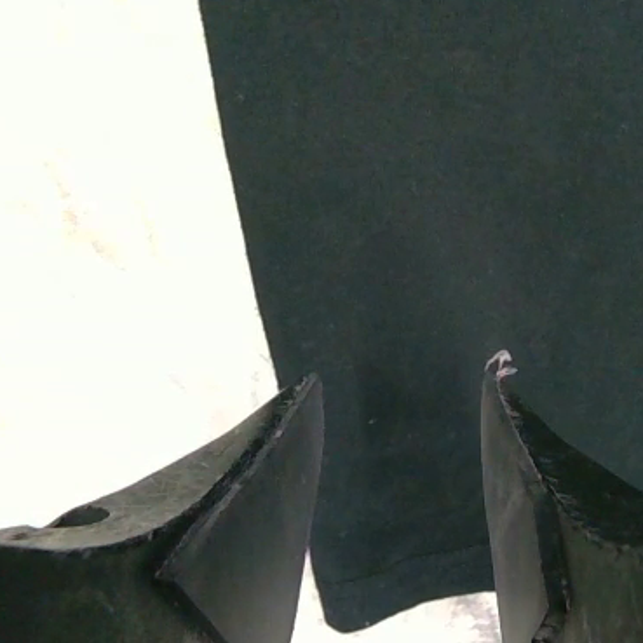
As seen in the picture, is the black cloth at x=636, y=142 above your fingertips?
Yes.
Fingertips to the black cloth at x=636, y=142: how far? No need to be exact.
~87 mm.
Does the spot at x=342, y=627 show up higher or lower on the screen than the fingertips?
Lower.
